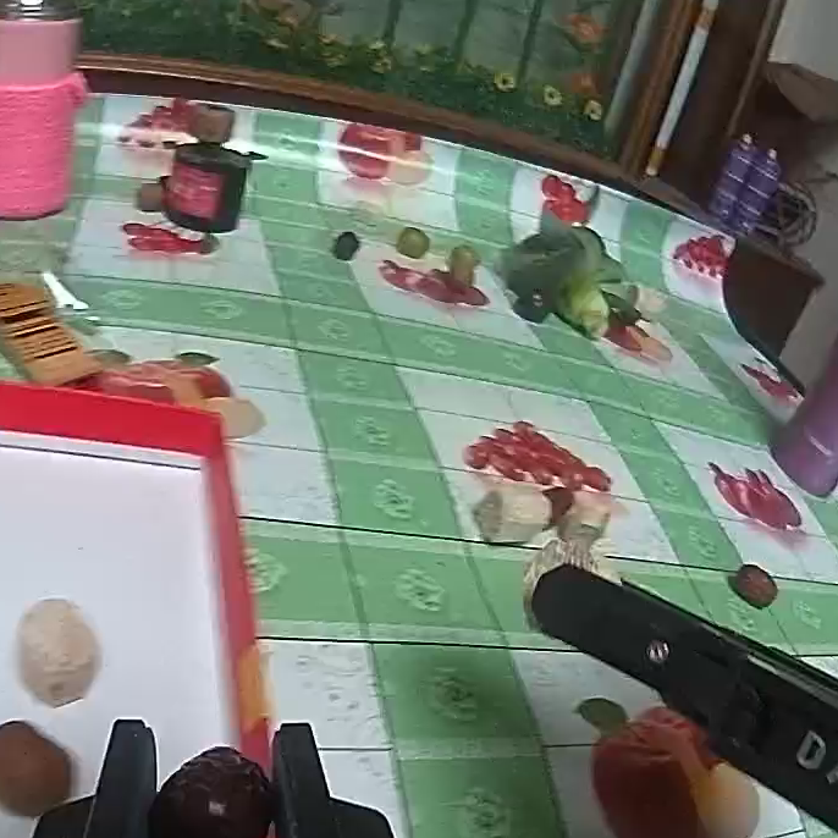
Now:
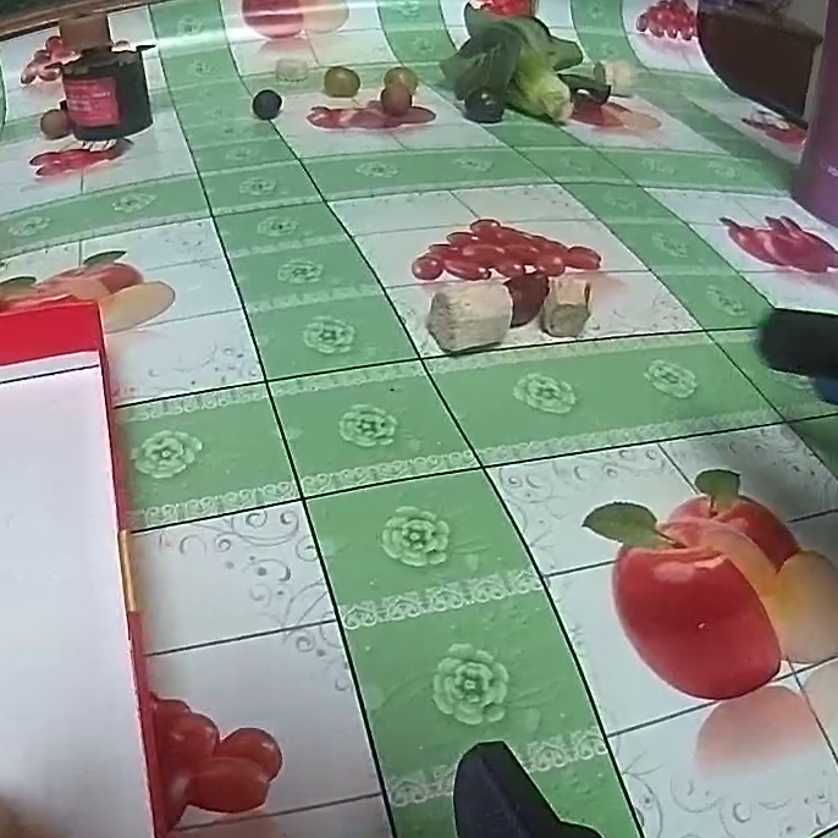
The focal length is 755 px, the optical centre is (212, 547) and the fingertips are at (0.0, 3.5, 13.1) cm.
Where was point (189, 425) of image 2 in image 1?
[275, 550]
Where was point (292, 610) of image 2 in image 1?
[357, 734]
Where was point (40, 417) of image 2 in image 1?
[143, 504]
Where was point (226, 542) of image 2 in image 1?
[305, 665]
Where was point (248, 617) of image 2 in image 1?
[322, 733]
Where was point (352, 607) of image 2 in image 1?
[402, 741]
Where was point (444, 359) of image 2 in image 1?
[483, 546]
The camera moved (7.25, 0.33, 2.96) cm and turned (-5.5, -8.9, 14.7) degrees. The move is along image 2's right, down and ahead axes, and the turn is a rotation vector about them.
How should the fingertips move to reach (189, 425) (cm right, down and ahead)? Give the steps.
Match in image 1: (275, 550)
Lens distortion: small
With the camera's turn undone = (275, 550) rotated by (5.5, 8.9, -14.7) degrees = (384, 445)
Shift in x = 384 - 189 = 195 px
Pixels from centre = 384 - 212 = 172 px
Depth = (focal length × move right - pixels from centre × move ahead) / shift = (755 × 7.25 - 172 × 2.96) / 195 = (5473.75 - 509.12) / 195 = 4964.63 / 195 = 25.5 cm
Right of the camera = (x - centre x) × depth / focal length = (189 - 212) × 25.5 / 755 = -0.8 cm
Down from the camera = (y - centre y) × depth / focal length = (425 - 547) × 25.5 / 755 = -4.1 cm
From the fingertips = (right, down, depth) - fingertips = (-0.8, -4.1, 25.5) - (0.0, 3.5, 13.1) = (-0.8, -7.6, 12.4) cm
If I closed now, would that point be between the fingertips? no
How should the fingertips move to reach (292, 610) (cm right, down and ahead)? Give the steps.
Match in image 1: (357, 734)
Lens distortion: small
With the camera's turn undone = (357, 734) rotated by (5.5, 8.9, -14.7) degrees = (514, 607)
Shift in x = 514 - 292 = 222 px
Pixels from centre = 514 - 212 = 302 px
Depth = (focal length × move right - pixels from centre × move ahead) / shift = (755 × 7.25 - 302 × 2.96) / 222 = (5473.75 - 893.92) / 222 = 4579.83 / 222 = 20.6 cm
Right of the camera = (x - centre x) × depth / focal length = (292 - 212) × 20.6 / 755 = 2.2 cm
Down from the camera = (y - centre y) × depth / focal length = (610 - 547) × 20.6 / 755 = 1.7 cm
From the fingertips = (right, down, depth) - fingertips = (2.2, 1.7, 20.6) - (0.0, 3.5, 13.1) = (2.2, -1.8, 7.5) cm
If I closed now, would that point be between the fingertips? no
